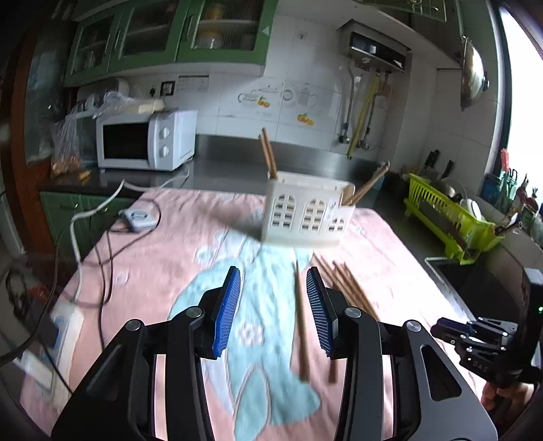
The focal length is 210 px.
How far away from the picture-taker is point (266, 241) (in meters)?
0.45

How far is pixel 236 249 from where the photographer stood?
0.42 meters

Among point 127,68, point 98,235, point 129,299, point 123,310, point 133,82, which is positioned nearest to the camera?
point 123,310

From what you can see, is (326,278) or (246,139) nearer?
(326,278)

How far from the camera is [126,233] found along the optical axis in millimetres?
378

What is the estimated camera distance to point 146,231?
40.1 centimetres

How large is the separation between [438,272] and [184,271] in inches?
26.25

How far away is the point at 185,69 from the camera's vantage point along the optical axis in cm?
75.2

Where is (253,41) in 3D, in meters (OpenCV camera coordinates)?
(-0.080, -0.693, 0.592)

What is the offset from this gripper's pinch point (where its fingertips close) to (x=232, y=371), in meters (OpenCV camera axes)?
(-0.050, 0.152, 0.073)

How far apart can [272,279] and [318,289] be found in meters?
0.27

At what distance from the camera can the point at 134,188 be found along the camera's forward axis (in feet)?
1.98

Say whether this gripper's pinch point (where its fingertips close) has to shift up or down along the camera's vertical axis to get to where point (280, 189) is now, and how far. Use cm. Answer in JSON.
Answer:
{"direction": "up", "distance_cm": 9.1}

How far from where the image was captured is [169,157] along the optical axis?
74.0 centimetres

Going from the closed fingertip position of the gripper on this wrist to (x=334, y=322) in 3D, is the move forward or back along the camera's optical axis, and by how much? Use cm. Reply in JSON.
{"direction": "back", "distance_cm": 6.0}

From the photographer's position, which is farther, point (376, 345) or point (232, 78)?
point (232, 78)

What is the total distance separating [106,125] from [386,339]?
3.488 ft

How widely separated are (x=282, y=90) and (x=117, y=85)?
2.933 feet

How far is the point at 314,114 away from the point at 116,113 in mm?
1002

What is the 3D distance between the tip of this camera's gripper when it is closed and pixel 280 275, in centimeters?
24.9

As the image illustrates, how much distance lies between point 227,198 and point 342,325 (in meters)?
0.58

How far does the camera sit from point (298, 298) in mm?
327

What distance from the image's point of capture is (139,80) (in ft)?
2.64

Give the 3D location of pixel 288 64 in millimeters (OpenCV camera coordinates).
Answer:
(78, -822, 890)

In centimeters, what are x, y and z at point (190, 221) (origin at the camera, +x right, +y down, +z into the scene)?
(-19.9, 0.6, 47.2)

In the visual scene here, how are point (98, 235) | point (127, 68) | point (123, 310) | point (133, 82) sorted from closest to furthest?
1. point (123, 310)
2. point (98, 235)
3. point (127, 68)
4. point (133, 82)

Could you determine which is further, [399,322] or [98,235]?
[98,235]
